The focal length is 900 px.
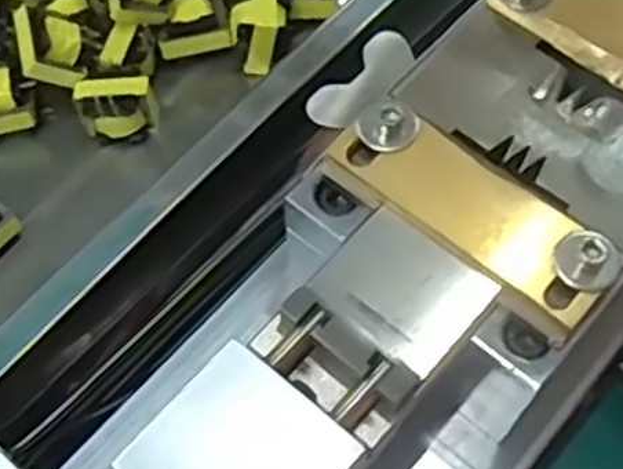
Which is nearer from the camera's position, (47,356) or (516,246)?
(516,246)

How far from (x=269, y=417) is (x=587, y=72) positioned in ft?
0.432

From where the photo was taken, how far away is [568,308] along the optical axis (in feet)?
0.702

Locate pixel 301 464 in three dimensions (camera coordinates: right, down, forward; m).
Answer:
(-0.002, 0.050, 0.195)

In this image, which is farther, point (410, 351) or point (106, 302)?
point (106, 302)

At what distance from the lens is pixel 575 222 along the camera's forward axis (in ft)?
0.741

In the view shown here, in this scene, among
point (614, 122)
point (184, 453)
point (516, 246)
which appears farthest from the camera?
point (614, 122)

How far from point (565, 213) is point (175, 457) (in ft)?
0.373

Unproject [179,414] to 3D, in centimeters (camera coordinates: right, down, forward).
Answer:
(-2.9, 4.0, 19.7)

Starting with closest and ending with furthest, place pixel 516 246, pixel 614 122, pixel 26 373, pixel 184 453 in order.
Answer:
pixel 184 453 < pixel 516 246 < pixel 614 122 < pixel 26 373

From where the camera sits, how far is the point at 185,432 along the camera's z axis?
0.196 meters

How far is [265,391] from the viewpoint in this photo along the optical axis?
0.201 m

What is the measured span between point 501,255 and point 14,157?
186mm

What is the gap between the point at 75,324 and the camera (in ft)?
0.988

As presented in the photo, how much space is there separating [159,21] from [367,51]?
7.6cm

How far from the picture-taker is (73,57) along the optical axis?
0.298 meters

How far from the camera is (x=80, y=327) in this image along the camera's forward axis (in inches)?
11.89

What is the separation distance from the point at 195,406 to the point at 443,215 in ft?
0.254

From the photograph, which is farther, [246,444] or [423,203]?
[423,203]

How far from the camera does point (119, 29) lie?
311 millimetres

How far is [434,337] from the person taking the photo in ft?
0.705

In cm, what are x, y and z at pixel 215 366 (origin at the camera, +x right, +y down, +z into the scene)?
(-2.2, 3.0, 20.3)

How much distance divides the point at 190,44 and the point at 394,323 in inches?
5.94
